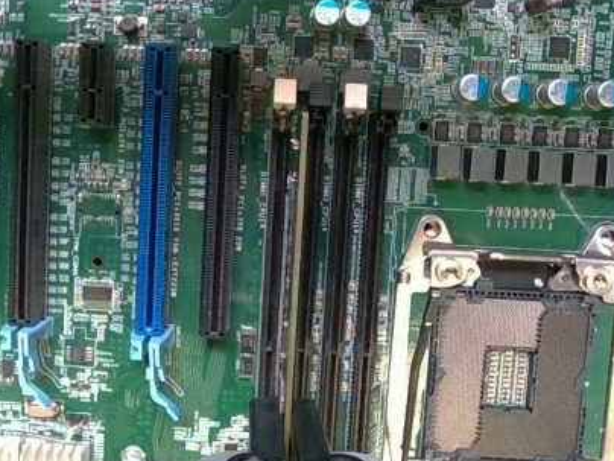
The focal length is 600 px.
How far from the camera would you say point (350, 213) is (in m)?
0.195

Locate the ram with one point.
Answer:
(294, 276)

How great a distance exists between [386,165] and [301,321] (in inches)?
2.27

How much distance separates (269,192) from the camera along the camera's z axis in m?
0.192

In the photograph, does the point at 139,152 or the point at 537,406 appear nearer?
the point at 139,152

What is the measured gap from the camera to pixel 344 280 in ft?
0.646

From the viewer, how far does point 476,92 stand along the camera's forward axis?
0.613 ft

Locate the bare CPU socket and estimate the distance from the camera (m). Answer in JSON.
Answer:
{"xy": [511, 373], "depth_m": 0.207}

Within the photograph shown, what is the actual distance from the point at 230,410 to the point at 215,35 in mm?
123

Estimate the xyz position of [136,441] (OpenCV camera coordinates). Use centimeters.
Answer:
(-5.8, 7.1, 20.1)

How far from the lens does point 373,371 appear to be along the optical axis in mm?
203

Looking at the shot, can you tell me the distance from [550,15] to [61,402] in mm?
203

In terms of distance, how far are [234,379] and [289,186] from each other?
67 mm

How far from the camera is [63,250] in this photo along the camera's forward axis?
0.626 feet

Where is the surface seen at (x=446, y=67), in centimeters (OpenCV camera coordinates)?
(4.4, -5.2, 19.3)

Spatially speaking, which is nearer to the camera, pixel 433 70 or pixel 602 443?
pixel 433 70

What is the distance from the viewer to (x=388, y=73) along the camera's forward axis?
19.2cm

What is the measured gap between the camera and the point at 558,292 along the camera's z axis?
20.4 centimetres
